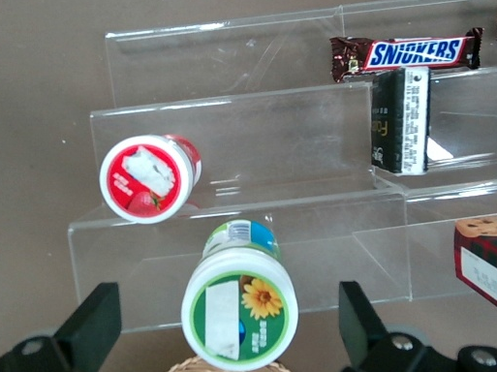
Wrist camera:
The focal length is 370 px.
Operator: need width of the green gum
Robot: 5.3 centimetres
